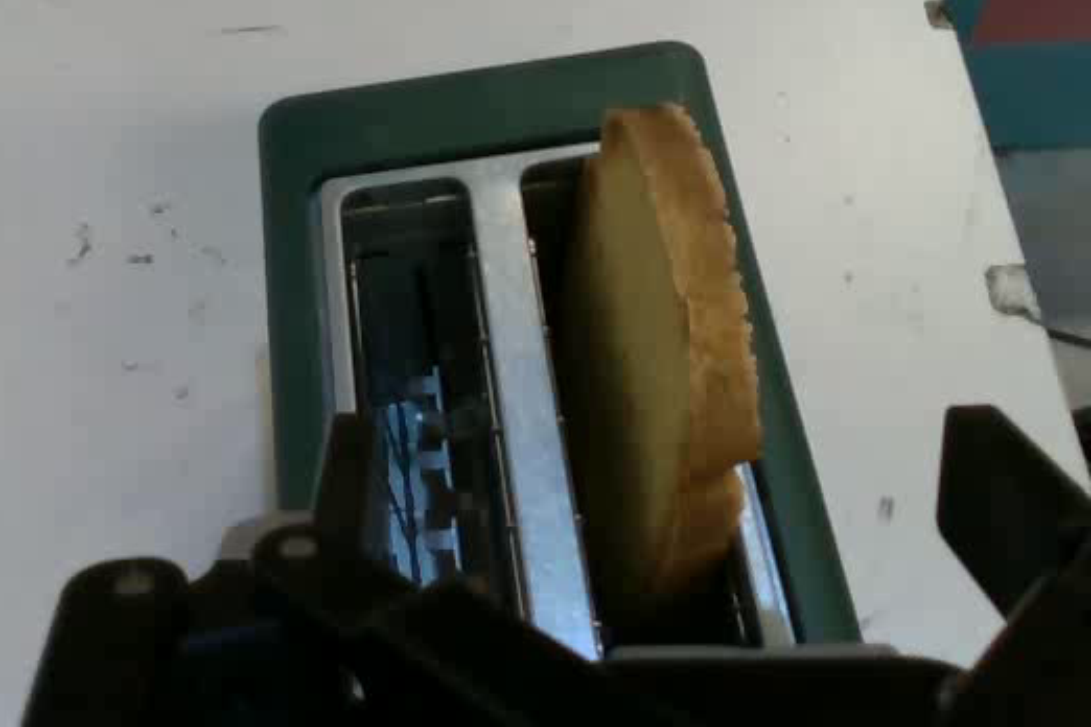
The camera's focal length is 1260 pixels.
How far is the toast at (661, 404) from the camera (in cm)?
28.6
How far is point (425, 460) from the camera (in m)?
0.382
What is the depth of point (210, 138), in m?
0.545
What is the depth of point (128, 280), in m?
0.512
